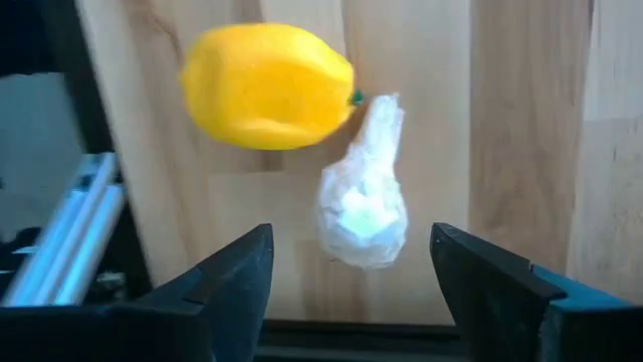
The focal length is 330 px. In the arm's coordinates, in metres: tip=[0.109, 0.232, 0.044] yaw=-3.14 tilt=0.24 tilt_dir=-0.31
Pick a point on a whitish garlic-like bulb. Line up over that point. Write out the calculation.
Whitish garlic-like bulb: pixel (364, 191)
Going straight down, the gripper lands at: (363, 224)
Gap right in the image ≈ -0.001 m
Gap up in the image ≈ 0.011 m
Image right, in the arm's axes = (cos(yaw), sin(yaw)) = (cos(-3.14), sin(-3.14)) = (-1.000, -0.002)
Image up, in the arm's axes = (-sin(yaw), cos(yaw)) = (0.002, -1.000)
Move = gap right × image right + gap up × image up = -0.001 × (-1.000, -0.002) + 0.011 × (0.002, -1.000) = (0.001, -0.011) m
Goal = tip + move = (0.109, 0.232) + (0.001, -0.011) = (0.110, 0.221) m
Length of the move = √(0.001² + (-0.011)²) = 0.011 m
Lined up before moving (within 0.02 m)? 0.011 < 0.02, so yes
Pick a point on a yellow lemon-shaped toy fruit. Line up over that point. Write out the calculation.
Yellow lemon-shaped toy fruit: pixel (267, 85)
Going straight down, the gripper lands at: (363, 224)
Gap right in the image ≈ -0.033 m
Gap up in the image ≈ 0.049 m
Image right, in the arm's axes = (cos(yaw), sin(yaw)) = (cos(-3.14), sin(-3.14)) = (-1.000, -0.002)
Image up, in the arm's axes = (-sin(yaw), cos(yaw)) = (0.002, -1.000)
Move = gap right × image right + gap up × image up = -0.033 × (-1.000, -0.002) + 0.049 × (0.002, -1.000) = (0.033, -0.049) m
Goal = tip + move = (0.109, 0.232) + (0.033, -0.049) = (0.142, 0.183) m
Length of the move = √(0.033² + (-0.049)²) = 0.059 m
Lined up before moving (within 0.02 m)? 0.059 ≥ 0.02, so no
